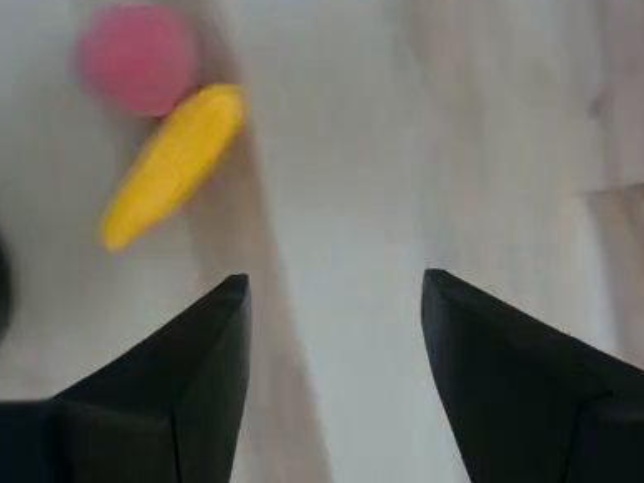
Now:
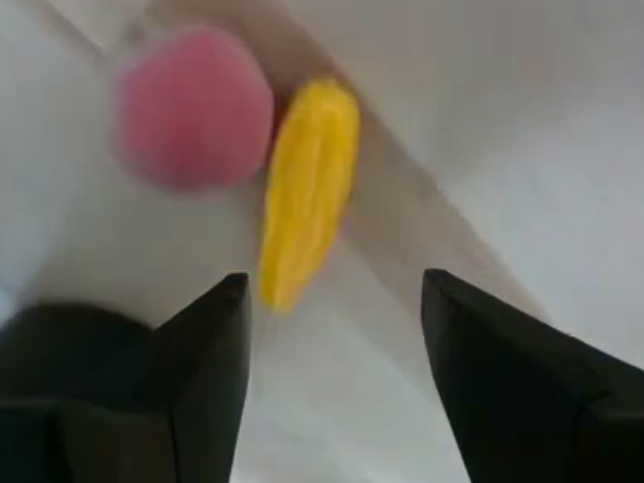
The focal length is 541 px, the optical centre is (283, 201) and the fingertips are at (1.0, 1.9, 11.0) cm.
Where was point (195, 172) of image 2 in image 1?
[118, 96]
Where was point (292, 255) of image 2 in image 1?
[144, 202]
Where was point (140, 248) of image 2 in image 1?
[18, 146]
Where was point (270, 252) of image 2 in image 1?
[129, 193]
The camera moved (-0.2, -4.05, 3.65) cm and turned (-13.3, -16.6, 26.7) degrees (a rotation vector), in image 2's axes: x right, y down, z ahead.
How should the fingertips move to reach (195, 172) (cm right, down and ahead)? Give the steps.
Match in image 1: (118, 96)
Lens distortion: small
Without the rotation = (118, 96) rotated by (13.3, 16.6, -26.7) degrees = (212, 24)
Parallax in y = 24 - 172 = -148 px
Pixels from centre = 24 - 201 = -177 px
Depth = (focal length * move down - pixels from centre * move ahead) / parallax = (541 * (-4.05) - (-177) * 3.65) / (-148) = (-2191.05 - (-646.05)) / (-148) = -1545 / (-148) = 10.4 cm
Right of the camera = (x - centre x) * depth / focal length = (195 - 283) * 10.4 / 541 = -1.7 cm
Down from the camera = (y - centre y) * depth / focal length = (172 - 201) * 10.4 / 541 = -0.6 cm
Offset = (right, down, depth) - fingertips = (-1.7, -0.6, 10.4) - (1.0, 1.9, 11.0) = (-2.7, -2.5, -0.6) cm
If I closed now, would that point be between the fingertips? no
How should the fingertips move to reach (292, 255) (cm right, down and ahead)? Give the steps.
Match in image 1: (144, 202)
Lens distortion: small
Without the rotation = (144, 202) rotated by (13.3, 16.6, -26.7) degrees = (284, 106)
Parallax in y = 106 - 255 = -149 px
Pixels from centre = 106 - 201 = -95 px
Depth = (focal length * move down - pixels from centre * move ahead) / parallax = (541 * (-4.05) - (-95) * 3.65) / (-149) = (-2191.05 - (-346.75)) / (-149) = -1844.3 / (-149) = 12.4 cm
Right of the camera = (x - centre x) * depth / focal length = (292 - 283) * 12.4 / 541 = 0.2 cm
Down from the camera = (y - centre y) * depth / focal length = (255 - 201) * 12.4 / 541 = 1.2 cm
Offset = (right, down, depth) - fingertips = (0.2, 1.2, 12.4) - (1.0, 1.9, 11.0) = (-0.8, -0.7, 1.4) cm
If I closed now, would that point be between the fingertips? maybe
